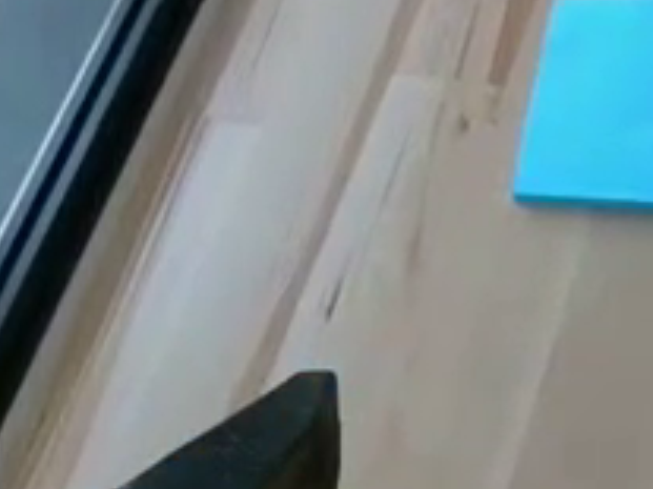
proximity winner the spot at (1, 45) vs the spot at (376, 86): the spot at (376, 86)
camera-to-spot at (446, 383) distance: 31 cm
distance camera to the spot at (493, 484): 29 cm
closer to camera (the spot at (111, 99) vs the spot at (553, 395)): the spot at (553, 395)
